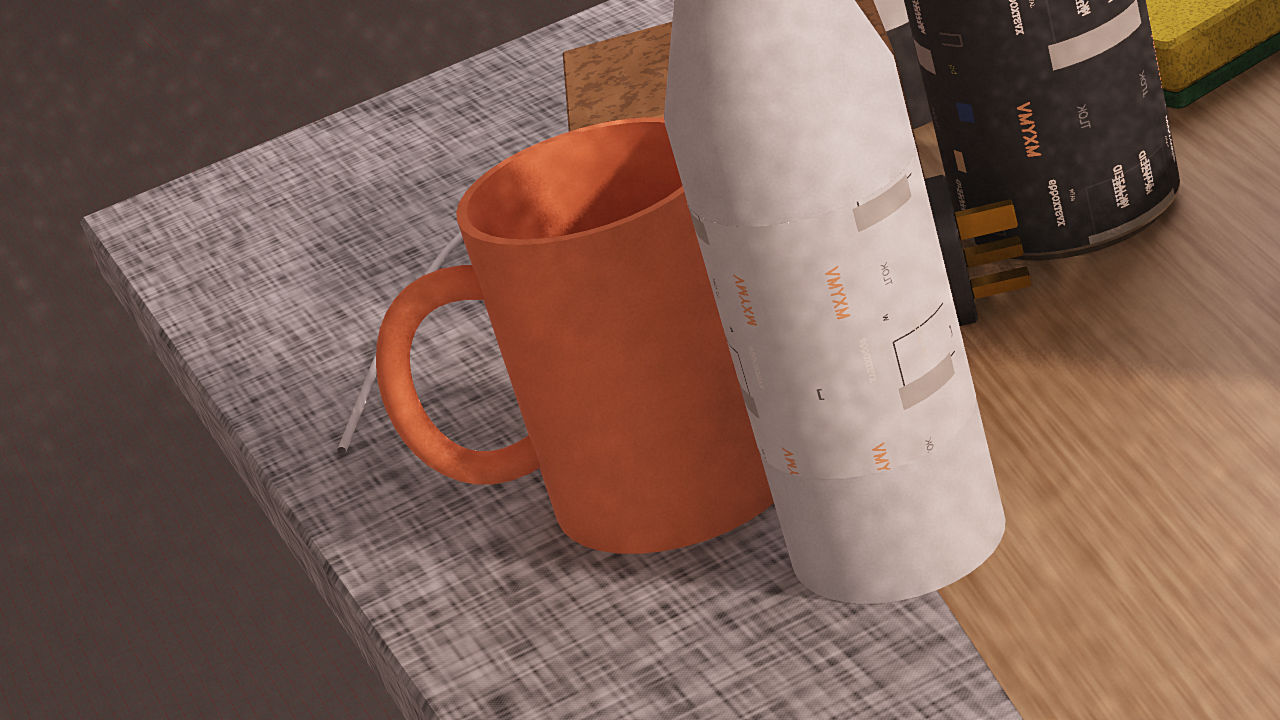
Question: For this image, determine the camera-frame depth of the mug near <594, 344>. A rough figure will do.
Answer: 72cm

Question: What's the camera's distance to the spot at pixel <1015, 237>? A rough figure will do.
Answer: 84cm

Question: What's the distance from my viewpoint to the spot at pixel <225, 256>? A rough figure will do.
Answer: 103cm

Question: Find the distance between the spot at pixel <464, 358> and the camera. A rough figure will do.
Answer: 90cm

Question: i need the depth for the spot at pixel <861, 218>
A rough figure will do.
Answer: 65cm

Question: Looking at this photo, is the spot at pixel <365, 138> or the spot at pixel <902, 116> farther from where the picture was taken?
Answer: the spot at pixel <365, 138>

